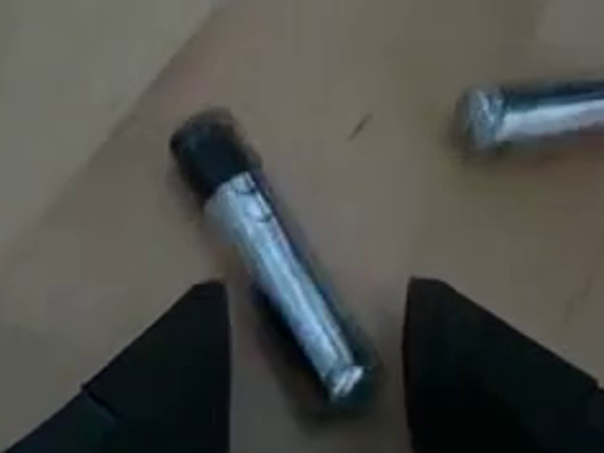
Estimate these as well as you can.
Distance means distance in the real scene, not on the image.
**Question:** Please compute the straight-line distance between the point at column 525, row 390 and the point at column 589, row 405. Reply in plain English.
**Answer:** Measured point to point, the point at column 525, row 390 and the point at column 589, row 405 are 0.2 inches apart.

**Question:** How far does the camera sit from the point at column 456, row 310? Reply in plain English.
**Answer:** The camera sees the point at column 456, row 310 at a depth of 3.8 inches.

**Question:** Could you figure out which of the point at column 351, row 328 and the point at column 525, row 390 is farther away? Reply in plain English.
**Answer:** When the point at column 351, row 328 and the point at column 525, row 390 are compared by camera distance, the farther is the point at column 351, row 328.

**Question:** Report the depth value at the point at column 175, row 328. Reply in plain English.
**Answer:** Looking through the camera, the point at column 175, row 328 is about 3.6 inches away.

